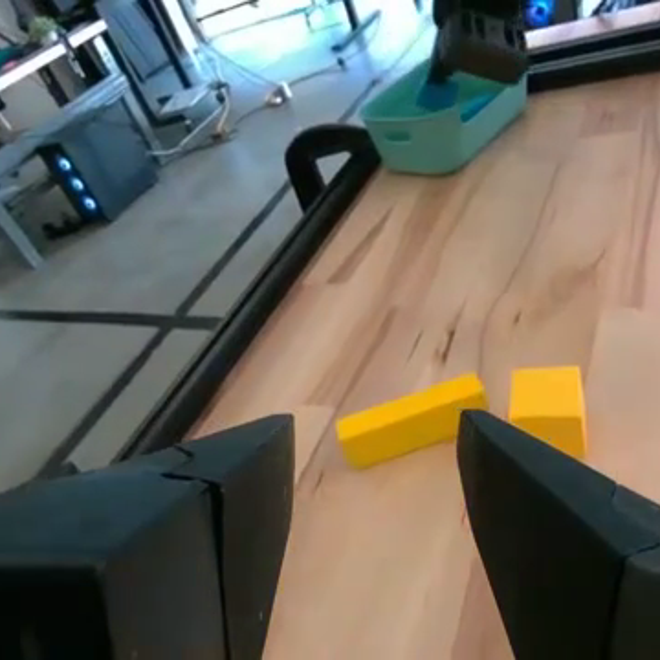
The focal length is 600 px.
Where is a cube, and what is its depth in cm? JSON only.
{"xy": [547, 404], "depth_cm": 26.1}
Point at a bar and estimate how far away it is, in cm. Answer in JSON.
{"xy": [409, 420], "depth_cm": 29.4}
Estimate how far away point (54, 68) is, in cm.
346.7
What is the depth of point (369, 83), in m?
3.422
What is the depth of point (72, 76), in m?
3.538
